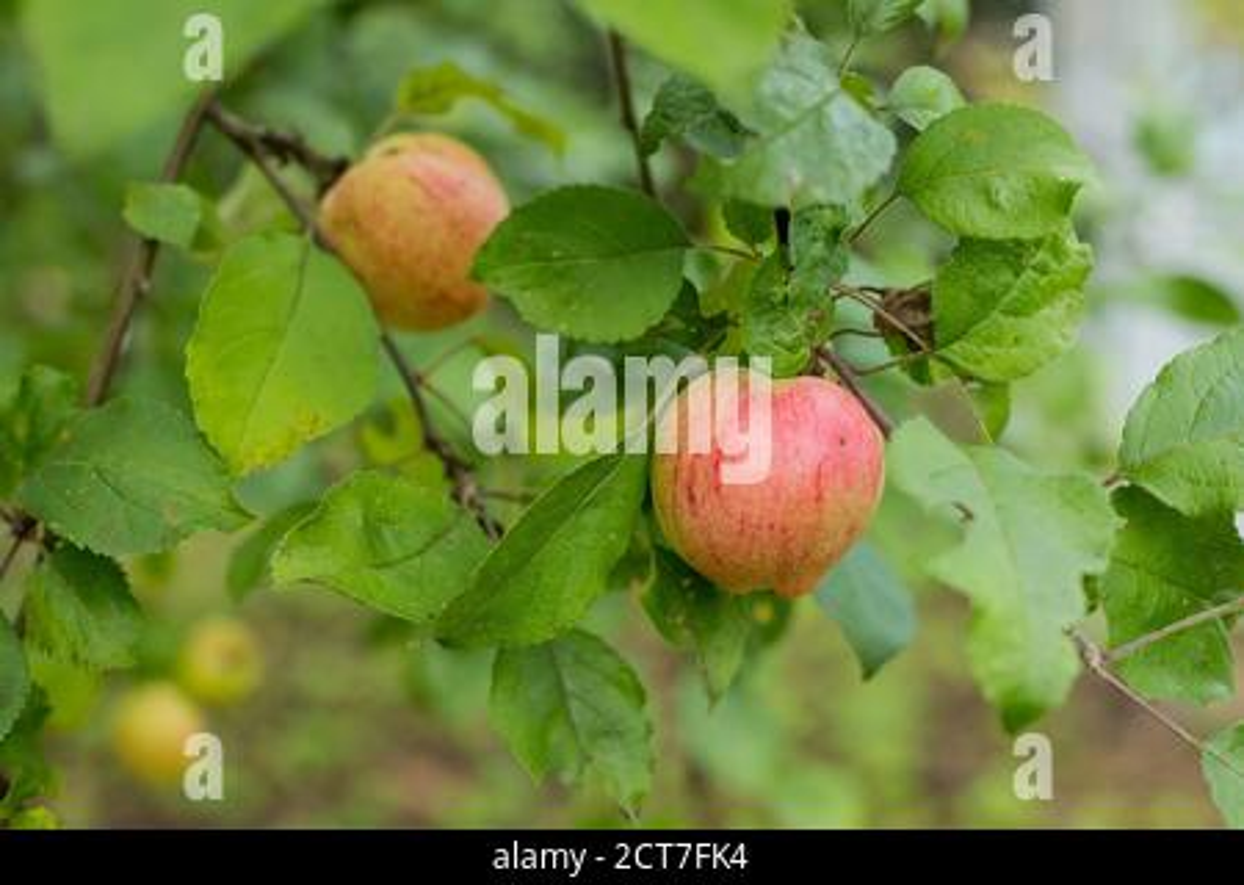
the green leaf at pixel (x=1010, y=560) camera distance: 0.612 metres
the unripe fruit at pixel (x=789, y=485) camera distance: 0.686 metres
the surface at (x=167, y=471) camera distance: 0.737 metres
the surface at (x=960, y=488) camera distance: 0.632 metres
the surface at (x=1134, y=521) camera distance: 0.724 metres
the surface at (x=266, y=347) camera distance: 0.780 metres
